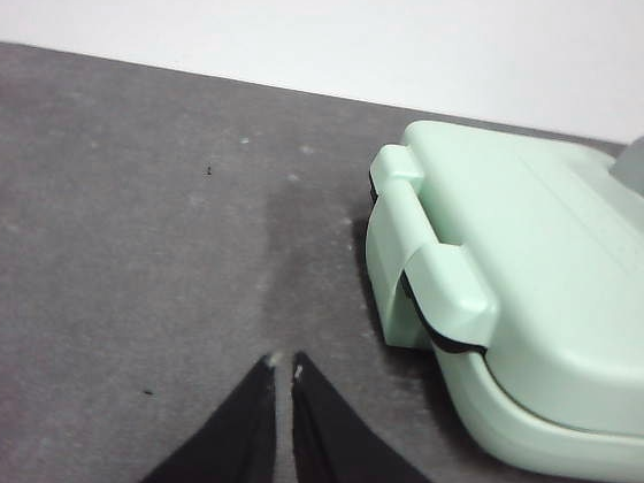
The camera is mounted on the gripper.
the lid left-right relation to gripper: right
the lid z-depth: 0.232 m
